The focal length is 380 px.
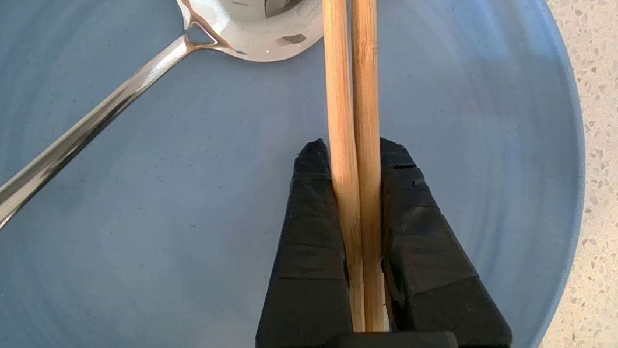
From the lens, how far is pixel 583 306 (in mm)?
185

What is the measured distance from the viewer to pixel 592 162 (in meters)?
0.178

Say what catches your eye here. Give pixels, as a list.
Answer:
- blue plate (178, 219)
- silver spoon (119, 96)

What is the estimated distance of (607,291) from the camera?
186 mm

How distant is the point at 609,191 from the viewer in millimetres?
182

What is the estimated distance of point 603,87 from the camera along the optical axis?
0.570ft

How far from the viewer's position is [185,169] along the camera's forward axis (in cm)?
15.3
